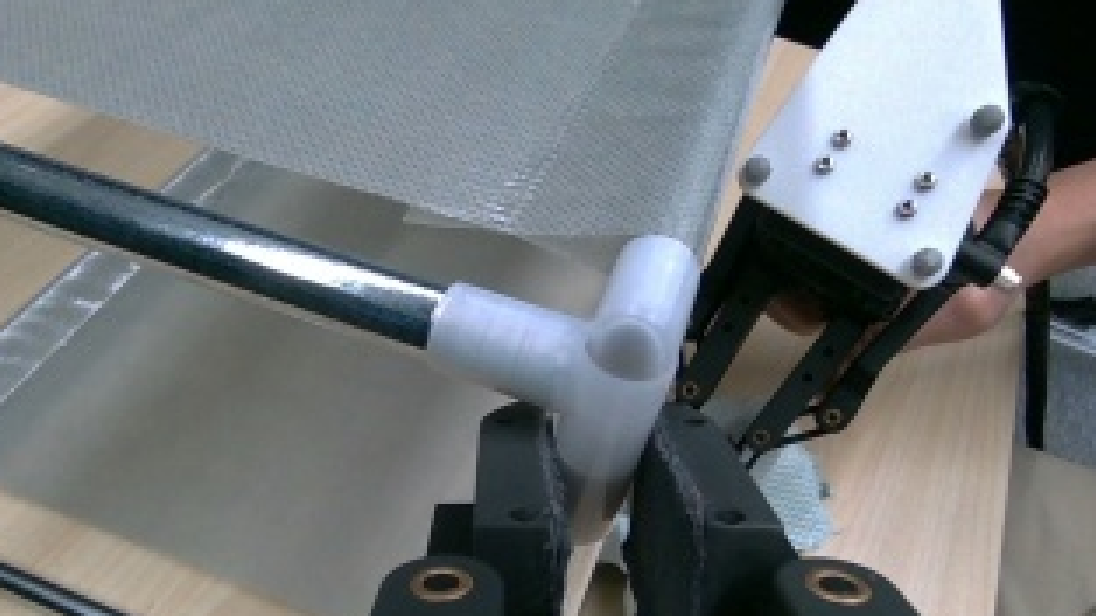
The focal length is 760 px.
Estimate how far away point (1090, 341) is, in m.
1.320
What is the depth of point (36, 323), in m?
0.342
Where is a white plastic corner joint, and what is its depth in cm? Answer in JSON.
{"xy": [590, 369], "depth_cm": 9.1}
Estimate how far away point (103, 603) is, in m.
0.268
